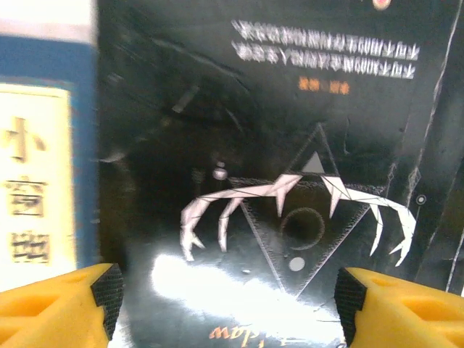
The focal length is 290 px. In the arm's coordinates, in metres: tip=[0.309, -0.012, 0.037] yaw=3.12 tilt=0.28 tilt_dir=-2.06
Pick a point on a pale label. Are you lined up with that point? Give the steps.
Pale label: at (36, 145)
Where the gripper would land: (225, 262)
Error right in the picture ≈ -0.063 m
Error up in the picture ≈ 0.044 m
Picture right, in the arm's axes = (cos(yaw), sin(yaw)) = (cos(3.12), sin(3.12)) = (-1.000, 0.022)
Picture up, in the arm's axes = (-sin(yaw), cos(yaw)) = (-0.022, -1.000)
Move = error right * picture right + error up * picture up = -0.063 * (-1.000, 0.022) + 0.044 * (-0.022, -1.000) = (0.062, -0.045) m
Target = tip + move = (0.309, -0.012) + (0.062, -0.045) = (0.371, -0.057) m
Length of the move = sqrt(0.062^2 + (-0.045)^2) = 0.077 m
Lined up (within 0.02 m)? 0.077 >= 0.02, so no
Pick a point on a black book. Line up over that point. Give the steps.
Black book: at (290, 145)
Where the gripper would land: (225, 262)
Error right in the picture ≈ 0.022 m
Error up in the picture ≈ 0.043 m
Picture right, in the arm's axes = (cos(yaw), sin(yaw)) = (cos(3.12), sin(3.12)) = (-1.000, 0.022)
Picture up, in the arm's axes = (-sin(yaw), cos(yaw)) = (-0.022, -1.000)
Move = error right * picture right + error up * picture up = 0.022 * (-1.000, 0.022) + 0.043 * (-0.022, -1.000) = (-0.023, -0.043) m
Target = tip + move = (0.309, -0.012) + (-0.023, -0.043) = (0.286, -0.055) m
Length of the move = sqrt((-0.023)^2 + (-0.043)^2) = 0.049 m
Lined up before moving (within 0.02 m)? 0.049 >= 0.02, so no
